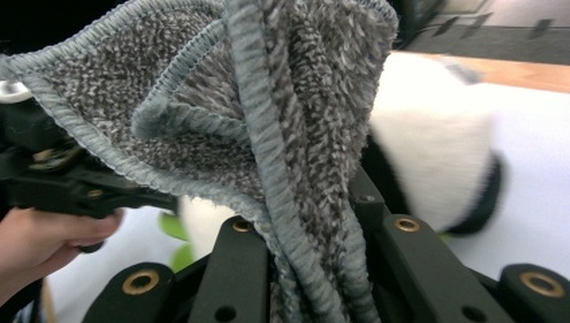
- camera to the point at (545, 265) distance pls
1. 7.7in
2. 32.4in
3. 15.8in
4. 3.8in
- 1
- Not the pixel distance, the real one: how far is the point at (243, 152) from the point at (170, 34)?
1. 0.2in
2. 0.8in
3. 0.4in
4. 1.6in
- 4
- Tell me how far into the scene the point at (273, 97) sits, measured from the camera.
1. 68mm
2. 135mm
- 1
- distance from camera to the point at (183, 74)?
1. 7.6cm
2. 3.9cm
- 1
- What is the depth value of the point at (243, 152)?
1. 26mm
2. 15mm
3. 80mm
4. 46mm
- 3
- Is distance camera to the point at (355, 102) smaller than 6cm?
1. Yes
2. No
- 2
